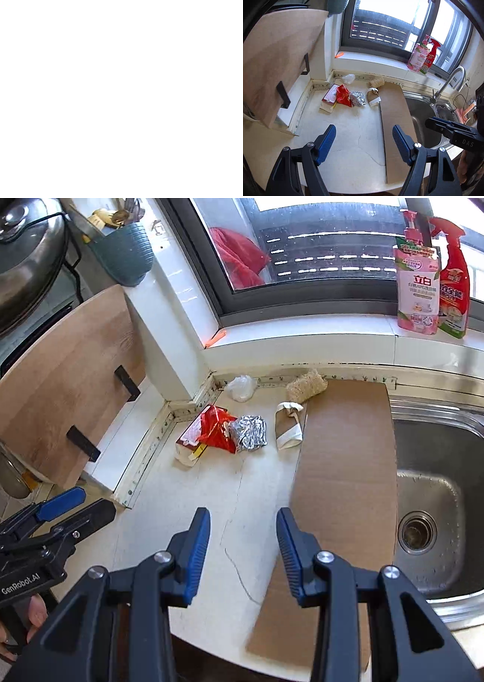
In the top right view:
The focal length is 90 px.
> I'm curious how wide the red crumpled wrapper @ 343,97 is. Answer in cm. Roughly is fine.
about 5 centimetres
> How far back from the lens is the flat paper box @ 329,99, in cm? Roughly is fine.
about 37 centimetres
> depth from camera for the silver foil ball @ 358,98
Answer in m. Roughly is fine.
about 0.38 metres
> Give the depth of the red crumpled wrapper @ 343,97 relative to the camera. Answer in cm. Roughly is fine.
about 36 centimetres
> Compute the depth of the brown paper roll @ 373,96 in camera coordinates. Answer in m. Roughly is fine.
about 0.43 metres
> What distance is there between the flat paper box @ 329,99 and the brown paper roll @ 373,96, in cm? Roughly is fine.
about 20 centimetres
